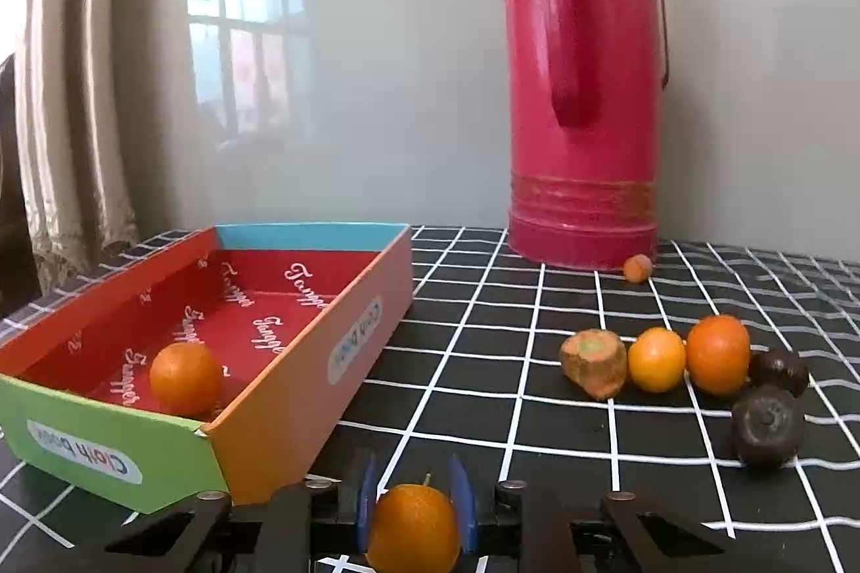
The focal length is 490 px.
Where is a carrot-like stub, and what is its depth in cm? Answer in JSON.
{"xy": [594, 362], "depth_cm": 22.2}
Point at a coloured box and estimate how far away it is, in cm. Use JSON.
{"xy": [311, 382], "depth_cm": 18.9}
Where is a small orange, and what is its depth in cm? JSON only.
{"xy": [414, 534], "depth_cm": 11.1}
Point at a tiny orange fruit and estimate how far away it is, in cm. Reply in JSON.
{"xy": [637, 269], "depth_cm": 35.9}
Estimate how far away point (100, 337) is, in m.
0.253
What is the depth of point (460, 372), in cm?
26.1
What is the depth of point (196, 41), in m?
0.532
